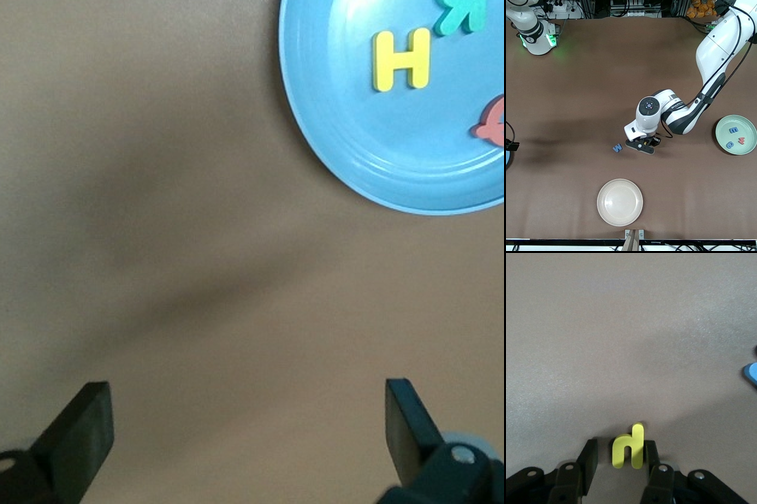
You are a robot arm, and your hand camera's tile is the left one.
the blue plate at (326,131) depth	25.6 cm
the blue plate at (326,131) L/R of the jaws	right
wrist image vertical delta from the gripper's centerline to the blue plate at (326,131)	up 9.5 cm
